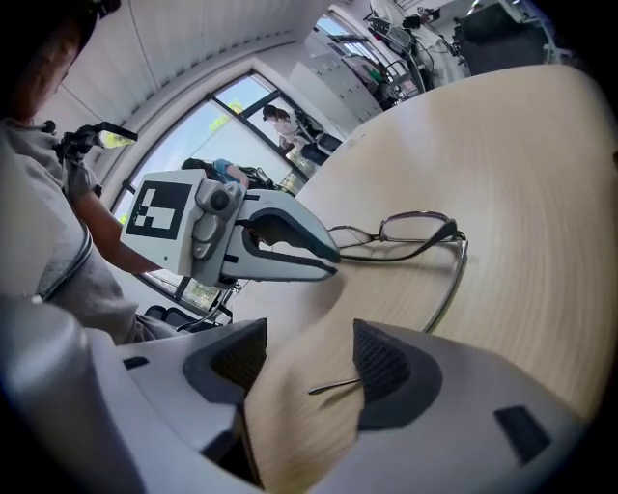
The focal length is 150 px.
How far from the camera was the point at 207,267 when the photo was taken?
0.116 metres

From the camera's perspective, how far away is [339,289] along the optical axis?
0.155 metres

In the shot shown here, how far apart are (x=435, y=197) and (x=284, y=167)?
7.655 ft

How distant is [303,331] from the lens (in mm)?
156

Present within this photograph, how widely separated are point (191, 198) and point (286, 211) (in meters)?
0.086

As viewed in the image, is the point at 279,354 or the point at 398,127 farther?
the point at 398,127

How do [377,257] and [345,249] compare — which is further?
[345,249]

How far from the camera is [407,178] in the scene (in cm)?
16.7

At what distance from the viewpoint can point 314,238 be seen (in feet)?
0.433

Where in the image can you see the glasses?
(406, 232)

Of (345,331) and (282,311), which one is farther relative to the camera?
(282,311)

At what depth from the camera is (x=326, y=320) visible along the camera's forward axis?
5.62 inches

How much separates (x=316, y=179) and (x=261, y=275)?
48.5 cm

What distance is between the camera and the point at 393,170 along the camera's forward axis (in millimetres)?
200

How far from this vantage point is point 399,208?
0.153 meters

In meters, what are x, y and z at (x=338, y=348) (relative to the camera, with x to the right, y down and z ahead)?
(0.027, 0.090, 0.115)

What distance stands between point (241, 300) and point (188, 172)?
12.13 inches

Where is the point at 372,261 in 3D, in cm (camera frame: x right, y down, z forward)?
(6.6, 1.4, 14.3)
